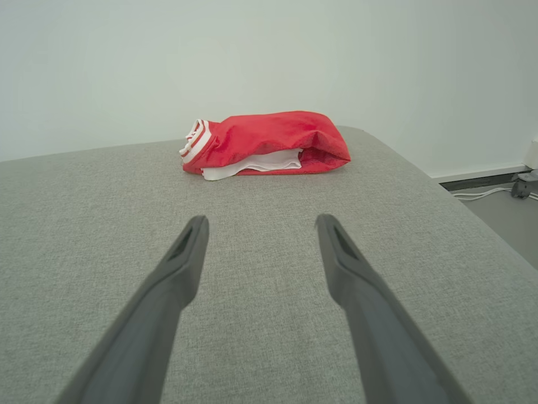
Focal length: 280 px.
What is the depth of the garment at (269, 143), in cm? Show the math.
True span ~ 19.3 cm
Endpoints: (181, 149), (343, 139)
Span in pixels = sqrt((343 - 181)**2 + (149 - 139)**2) = 162 px
Distance from the camera = focal length * true span / span in pixels = 280 * 19.3 / 162 = 33.4 cm
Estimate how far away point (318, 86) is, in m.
0.62
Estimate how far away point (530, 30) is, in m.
0.62
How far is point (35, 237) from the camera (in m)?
0.27
